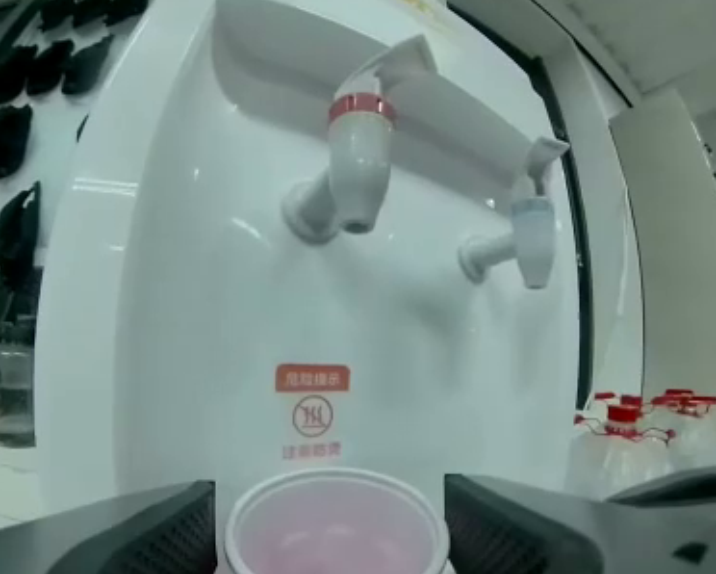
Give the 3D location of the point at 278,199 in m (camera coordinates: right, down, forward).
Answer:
(-0.036, -0.041, 0.130)

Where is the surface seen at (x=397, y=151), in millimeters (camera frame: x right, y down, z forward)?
(24, -82, 174)

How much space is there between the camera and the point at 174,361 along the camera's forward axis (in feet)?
0.299

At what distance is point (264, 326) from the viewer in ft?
0.381

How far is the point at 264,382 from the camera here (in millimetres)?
111

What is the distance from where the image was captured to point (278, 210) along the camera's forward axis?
0.425 ft

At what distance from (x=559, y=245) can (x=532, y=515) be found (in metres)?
0.196

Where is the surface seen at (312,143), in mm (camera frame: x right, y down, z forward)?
(-22, -75, 145)

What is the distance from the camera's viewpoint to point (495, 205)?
0.696ft

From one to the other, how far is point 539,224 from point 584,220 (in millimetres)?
1634

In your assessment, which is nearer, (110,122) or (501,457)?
(110,122)

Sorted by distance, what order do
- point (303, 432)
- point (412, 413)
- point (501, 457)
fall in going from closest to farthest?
point (303, 432)
point (412, 413)
point (501, 457)

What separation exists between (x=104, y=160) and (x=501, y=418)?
24.6 centimetres

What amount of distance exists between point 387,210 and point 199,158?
97mm

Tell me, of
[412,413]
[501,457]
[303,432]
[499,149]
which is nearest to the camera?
[303,432]

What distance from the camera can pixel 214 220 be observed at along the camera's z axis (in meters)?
0.112

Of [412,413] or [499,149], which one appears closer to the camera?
[412,413]

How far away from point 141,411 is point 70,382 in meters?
0.025

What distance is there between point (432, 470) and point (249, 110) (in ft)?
0.703

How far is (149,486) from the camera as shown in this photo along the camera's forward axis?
0.225 feet

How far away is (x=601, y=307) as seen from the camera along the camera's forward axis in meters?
1.225

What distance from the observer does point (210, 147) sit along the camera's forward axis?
0.115 meters

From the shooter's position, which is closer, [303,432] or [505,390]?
[303,432]
